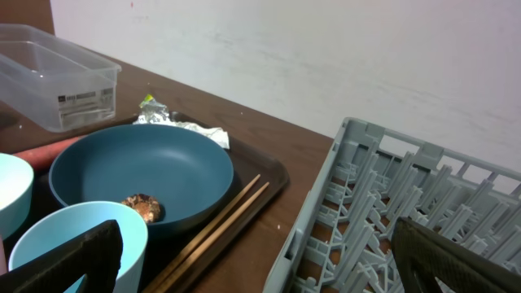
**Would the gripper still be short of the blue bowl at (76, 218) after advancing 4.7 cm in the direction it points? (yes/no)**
Yes

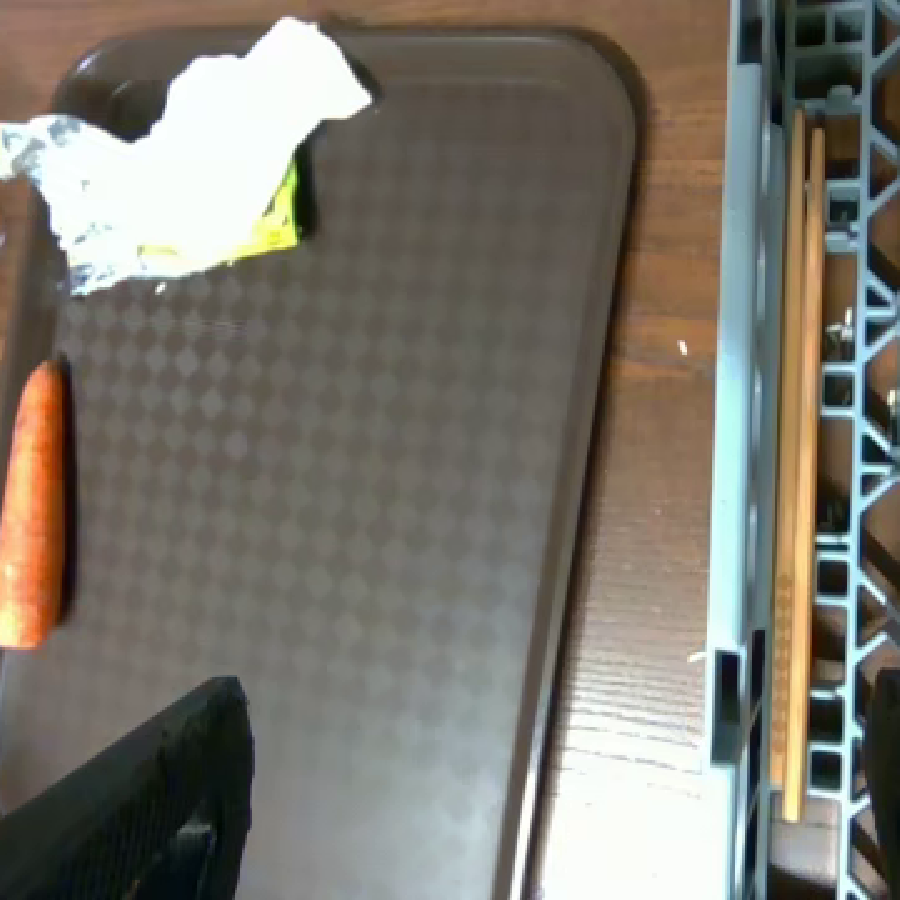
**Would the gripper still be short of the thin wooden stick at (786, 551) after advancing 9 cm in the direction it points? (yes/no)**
Yes

